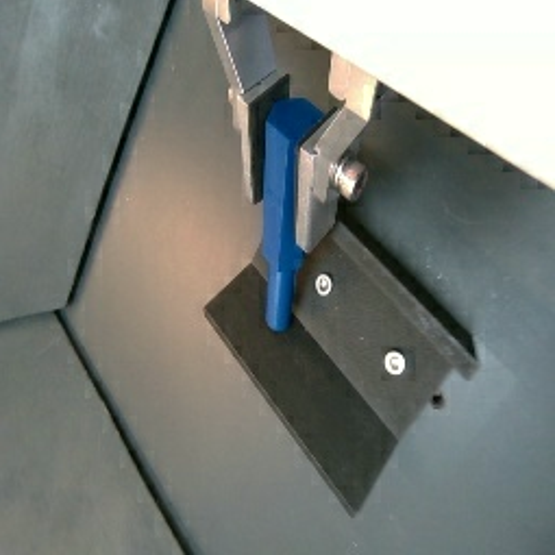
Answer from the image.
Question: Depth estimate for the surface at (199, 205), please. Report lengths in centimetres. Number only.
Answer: 25.3

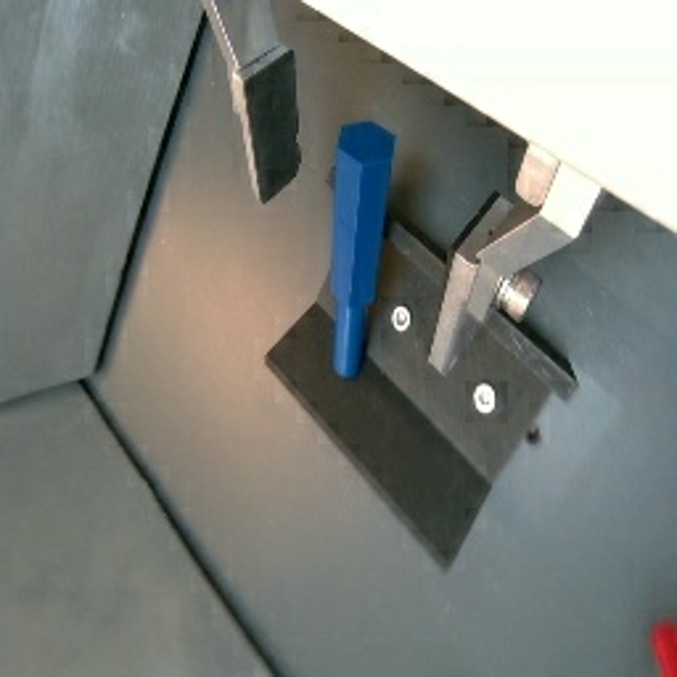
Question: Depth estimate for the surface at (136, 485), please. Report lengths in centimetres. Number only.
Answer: 32.0

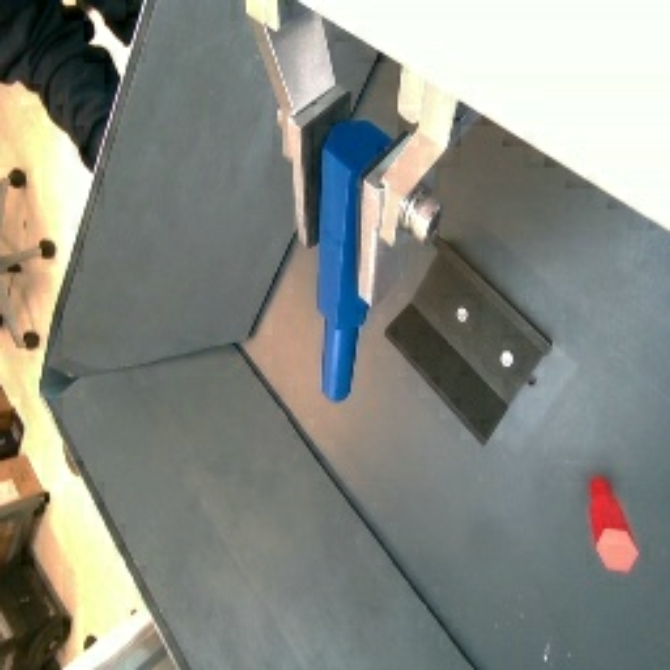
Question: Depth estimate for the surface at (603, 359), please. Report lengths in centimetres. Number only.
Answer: 34.5

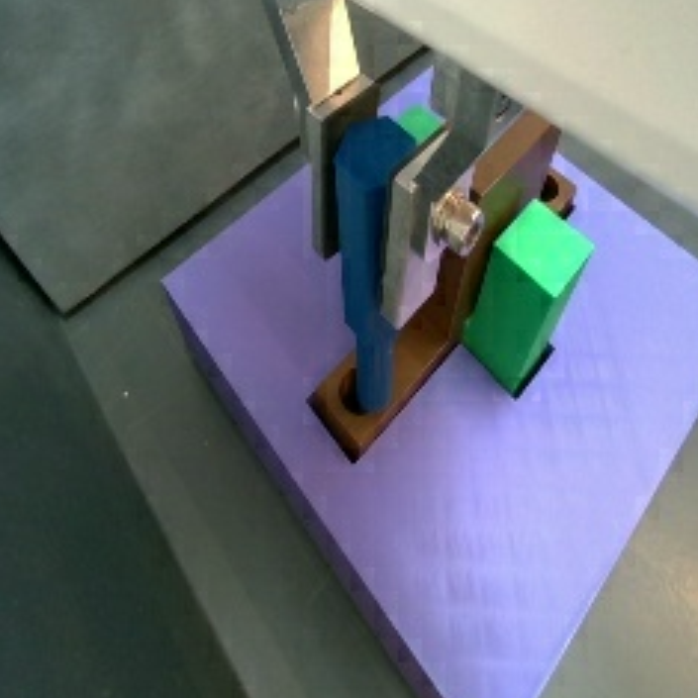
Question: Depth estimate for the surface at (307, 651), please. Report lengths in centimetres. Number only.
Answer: 22.5

